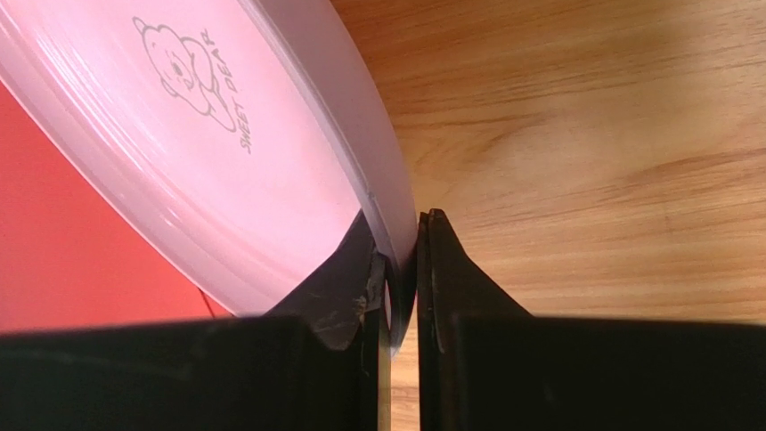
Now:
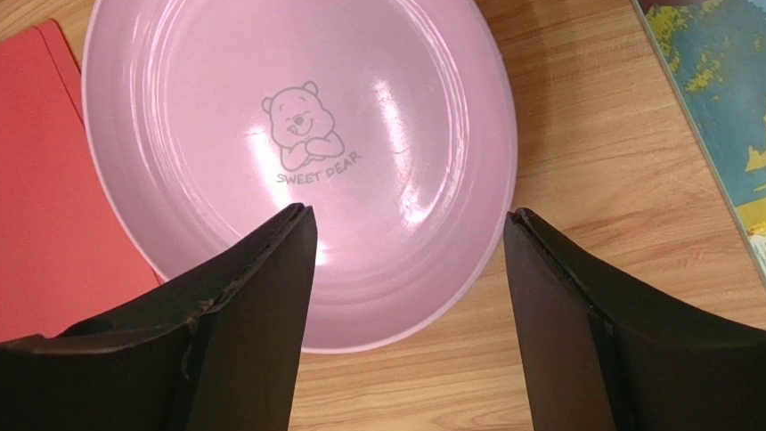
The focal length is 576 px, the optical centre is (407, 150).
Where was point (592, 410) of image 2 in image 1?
on the gripper
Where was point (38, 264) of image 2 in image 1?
[21, 163]
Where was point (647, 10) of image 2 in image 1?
out of view
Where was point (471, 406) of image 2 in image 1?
hidden
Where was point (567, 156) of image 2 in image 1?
[686, 58]
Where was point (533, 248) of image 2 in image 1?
on the gripper
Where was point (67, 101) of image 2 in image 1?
out of view
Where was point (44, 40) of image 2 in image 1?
out of view
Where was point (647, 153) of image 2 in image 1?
out of view
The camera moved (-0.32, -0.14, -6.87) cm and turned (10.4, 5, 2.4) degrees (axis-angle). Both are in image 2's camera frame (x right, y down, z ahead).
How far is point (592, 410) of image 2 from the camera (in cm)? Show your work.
In image 1: it moves with the camera, so can't triangulate
Depth by eye ≈ 7.7 cm
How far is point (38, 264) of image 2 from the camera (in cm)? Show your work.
In image 1: (21, 163)
Lens distortion: small
Without the rotation = (21, 163) rotated by (-10.4, -5, -2.4) degrees = (-64, 293)
Shift in x = -64 - 38 = -102 px
Pixels from centre = -64 - 407 = -471 px
Depth = (focal length · move right - pixels from centre · move ahead) / shift = (576 · (-0.32) - (-471) · (-6.87)) / (-102) = (-184.32 - 3235.77) / (-102) = -3420.09 / (-102) = 33.5 cm
